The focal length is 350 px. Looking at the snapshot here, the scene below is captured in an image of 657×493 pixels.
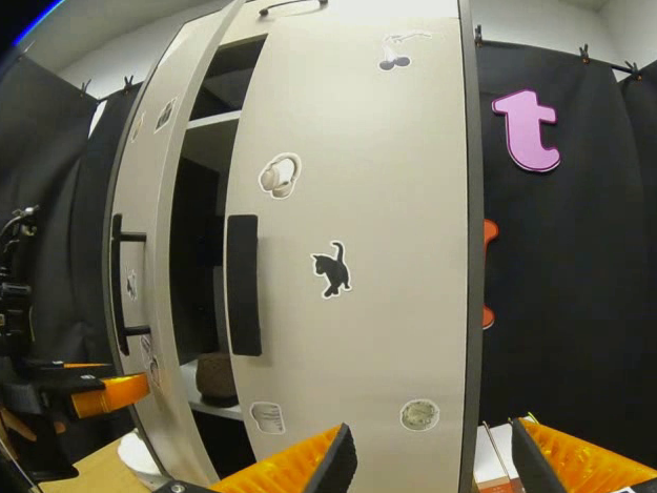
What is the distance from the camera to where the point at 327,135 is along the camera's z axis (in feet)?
1.13

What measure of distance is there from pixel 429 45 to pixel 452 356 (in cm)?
42.6

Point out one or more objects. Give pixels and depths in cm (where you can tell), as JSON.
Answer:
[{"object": "white shelf", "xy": [213, 405]}, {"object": "cat sticker", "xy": [331, 269], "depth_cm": 32.6}]

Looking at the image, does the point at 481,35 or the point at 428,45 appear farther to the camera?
the point at 481,35

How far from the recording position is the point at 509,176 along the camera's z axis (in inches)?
30.16

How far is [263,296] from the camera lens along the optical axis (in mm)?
333

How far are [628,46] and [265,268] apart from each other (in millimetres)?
1567

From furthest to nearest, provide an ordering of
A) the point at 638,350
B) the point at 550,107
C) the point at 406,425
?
1. the point at 550,107
2. the point at 638,350
3. the point at 406,425

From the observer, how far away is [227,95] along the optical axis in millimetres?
693

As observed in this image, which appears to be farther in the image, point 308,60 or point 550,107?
point 550,107

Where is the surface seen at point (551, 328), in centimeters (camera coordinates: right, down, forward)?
(54.6, 23.3, 67.7)

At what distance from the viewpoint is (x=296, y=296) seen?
0.33m

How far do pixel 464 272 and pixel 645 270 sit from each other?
0.80 metres

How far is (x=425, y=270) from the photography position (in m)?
0.31

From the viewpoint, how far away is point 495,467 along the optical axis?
319 millimetres

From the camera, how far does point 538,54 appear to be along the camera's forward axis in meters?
0.82

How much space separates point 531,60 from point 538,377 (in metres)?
1.14

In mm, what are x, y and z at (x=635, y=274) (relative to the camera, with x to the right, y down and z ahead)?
(822, 75, 628)
